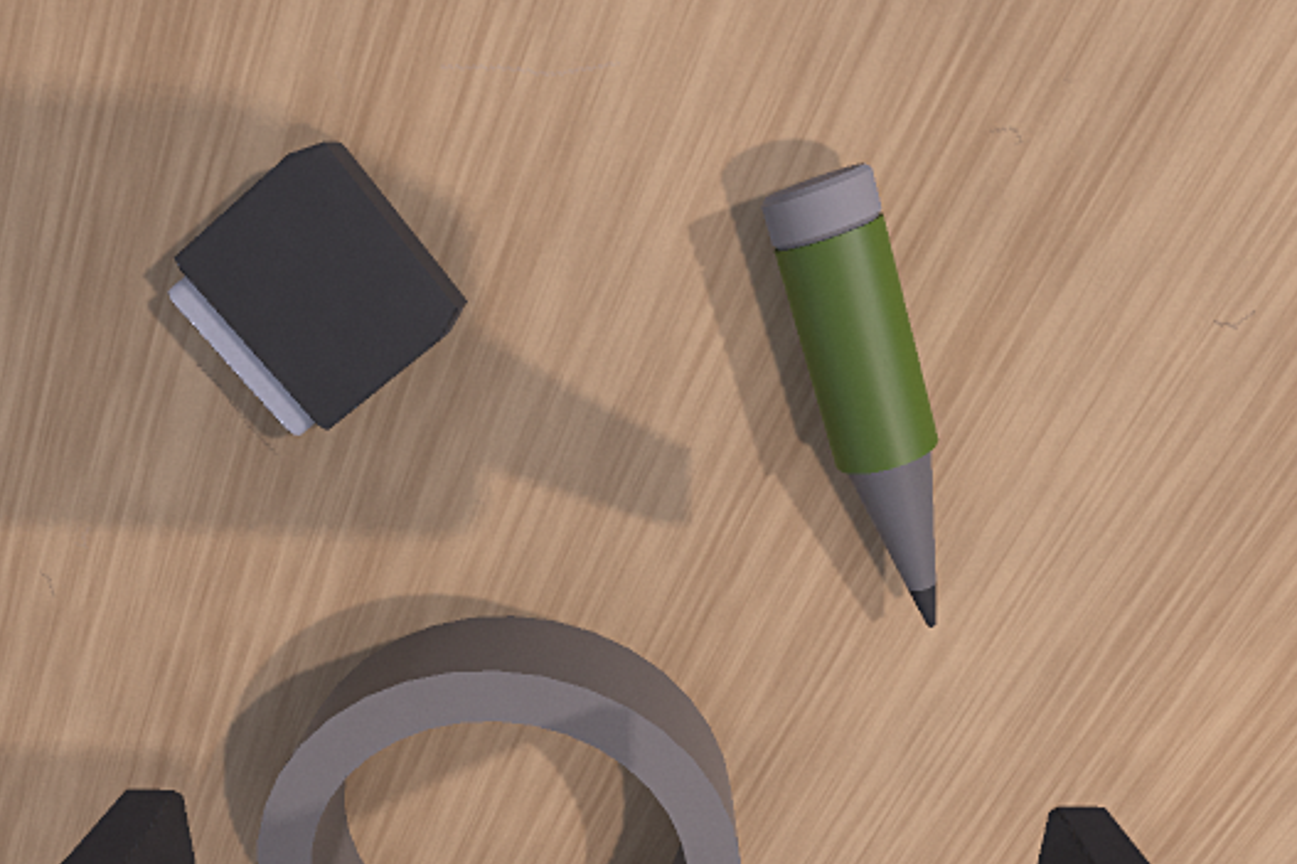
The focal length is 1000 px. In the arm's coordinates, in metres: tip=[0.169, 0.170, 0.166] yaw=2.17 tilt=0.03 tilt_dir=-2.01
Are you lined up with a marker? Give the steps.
Marker: at (862, 358)
Spot straight below the gripper: (629, 572)
Error right in the picture ~ 0.038 m
Error up in the picture ~ 0.047 m
Picture right, in the arm's axes = (cos(yaw), sin(yaw)) = (cos(2.17), sin(2.17)) = (-0.564, 0.826)
Picture up, in the arm's axes = (-sin(yaw), cos(yaw)) = (-0.826, -0.564)
Move = error right * picture right + error up * picture up = 0.038 * (-0.564, 0.826) + 0.047 * (-0.826, -0.564) = (-0.060, 0.005) m
Target = tip + move = (0.169, 0.170) + (-0.060, 0.005) = (0.109, 0.175) m
Distance to move = sqrt((-0.060)**2 + 0.005**2) = 0.060 m
Lined up (within 0.02 m)? 0.060 >= 0.02, so no
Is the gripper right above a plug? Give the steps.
Plug: at (316, 289)
Spot straight below the gripper: (629, 572)
Error right in the picture ~ -0.054 m
Error up in the picture ~ 0.055 m
Picture right, in the arm's axes = (cos(yaw), sin(yaw)) = (cos(2.17), sin(2.17)) = (-0.564, 0.826)
Picture up, in the arm's axes = (-sin(yaw), cos(yaw)) = (-0.826, -0.564)
Move = error right * picture right + error up * picture up = -0.054 * (-0.564, 0.826) + 0.055 * (-0.826, -0.564) = (-0.015, -0.076) m
Target = tip + move = (0.169, 0.170) + (-0.015, -0.076) = (0.154, 0.094) m
Distance to move = sqrt((-0.015)**2 + (-0.076)**2) = 0.077 m
Lined up (within 0.02 m)? 0.077 >= 0.02, so no
